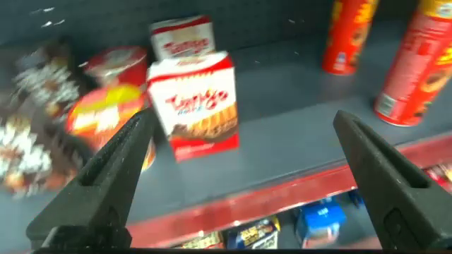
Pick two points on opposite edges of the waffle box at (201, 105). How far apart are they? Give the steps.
True size ≈ 9.9 cm
Opposite edges: (157, 112), (236, 101)
Apparent size = √((236 - 157)² + (112 - 101)²) = 80 px
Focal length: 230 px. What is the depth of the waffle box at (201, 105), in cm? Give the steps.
Distance from the camera = focal length × true size / apparent size = 230 × 9.9 / 80 = 28.5 cm
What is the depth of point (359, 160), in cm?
9.9
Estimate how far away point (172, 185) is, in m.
0.322
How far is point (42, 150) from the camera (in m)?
0.284
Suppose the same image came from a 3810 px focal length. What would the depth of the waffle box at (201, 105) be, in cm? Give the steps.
Distance from the camera = focal length × true size / apparent size = 3810 × 9.9 / 80 = 471.5 cm
